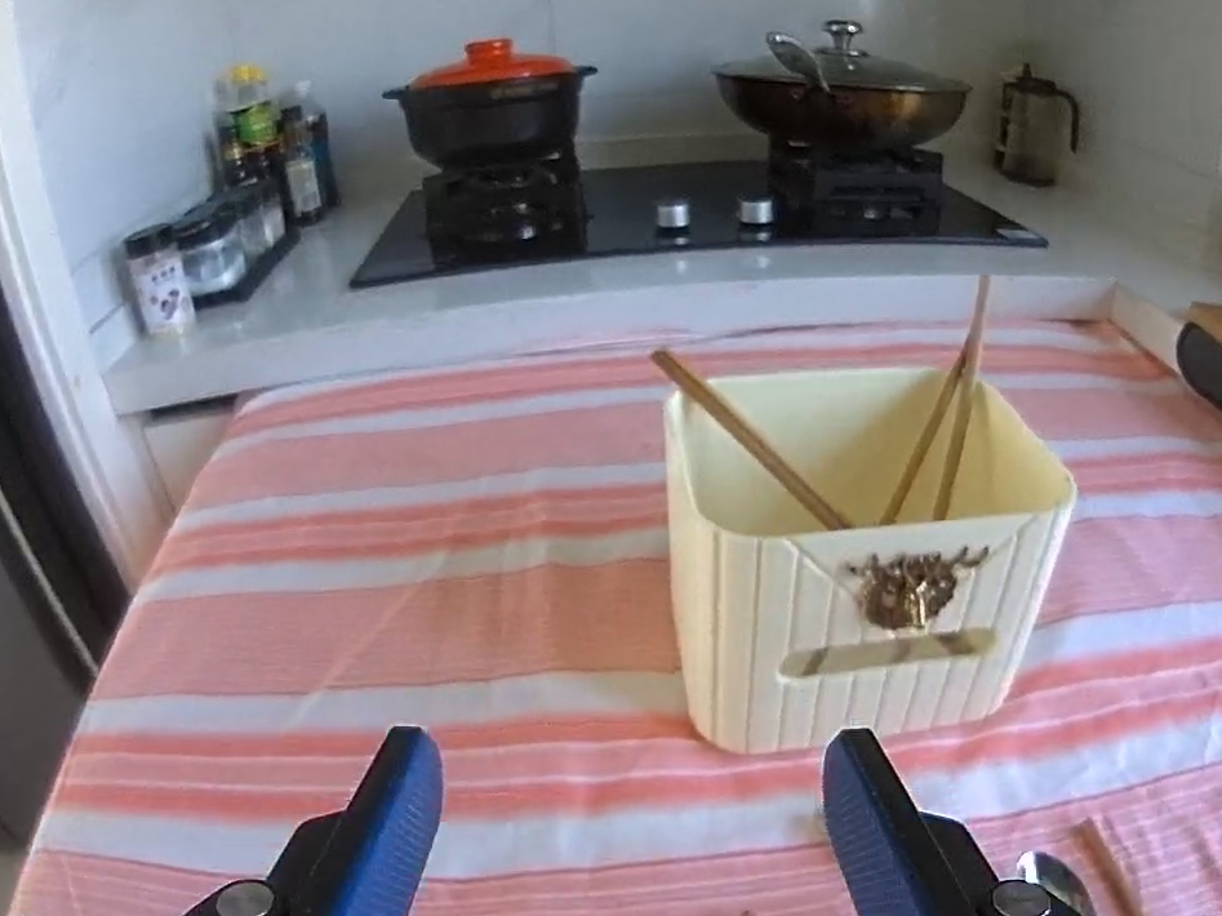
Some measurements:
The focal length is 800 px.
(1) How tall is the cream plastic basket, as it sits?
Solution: about 12.0 centimetres
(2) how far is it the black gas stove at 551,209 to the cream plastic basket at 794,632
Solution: about 68.9 centimetres
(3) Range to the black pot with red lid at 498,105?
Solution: about 75.9 centimetres
